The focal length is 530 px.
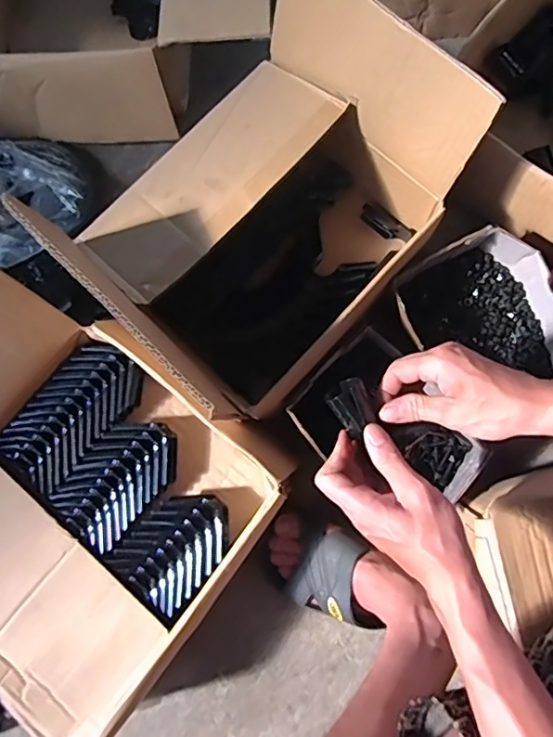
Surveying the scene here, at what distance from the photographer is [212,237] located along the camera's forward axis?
0.54m

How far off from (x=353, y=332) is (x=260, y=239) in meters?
0.18

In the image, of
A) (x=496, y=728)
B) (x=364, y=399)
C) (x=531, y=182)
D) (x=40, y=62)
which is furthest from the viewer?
(x=40, y=62)

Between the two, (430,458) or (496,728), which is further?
(430,458)

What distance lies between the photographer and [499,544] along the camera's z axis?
1.718ft

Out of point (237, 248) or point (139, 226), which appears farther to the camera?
point (237, 248)

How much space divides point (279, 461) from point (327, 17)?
45.2 centimetres

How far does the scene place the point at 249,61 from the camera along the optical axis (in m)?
0.72

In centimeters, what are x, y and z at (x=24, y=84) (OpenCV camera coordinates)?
(-30.9, -35.3, 65.0)

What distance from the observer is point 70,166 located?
72.5 centimetres

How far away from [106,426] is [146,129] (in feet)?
1.31

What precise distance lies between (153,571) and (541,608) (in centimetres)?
38.1

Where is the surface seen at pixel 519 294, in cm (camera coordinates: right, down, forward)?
(30.0, -9.3, 63.5)

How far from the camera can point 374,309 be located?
0.61 meters

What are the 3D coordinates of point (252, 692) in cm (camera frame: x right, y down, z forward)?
(-2.4, 36.6, 65.3)

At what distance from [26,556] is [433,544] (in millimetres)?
415

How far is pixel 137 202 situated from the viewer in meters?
0.58

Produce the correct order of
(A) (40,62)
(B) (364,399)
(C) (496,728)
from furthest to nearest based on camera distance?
1. (A) (40,62)
2. (B) (364,399)
3. (C) (496,728)

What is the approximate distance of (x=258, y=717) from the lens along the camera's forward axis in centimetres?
65.0

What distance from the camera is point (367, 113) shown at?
53.9 centimetres

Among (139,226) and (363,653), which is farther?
(363,653)

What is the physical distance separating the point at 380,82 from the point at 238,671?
66.3cm

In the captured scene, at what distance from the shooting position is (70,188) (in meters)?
0.71
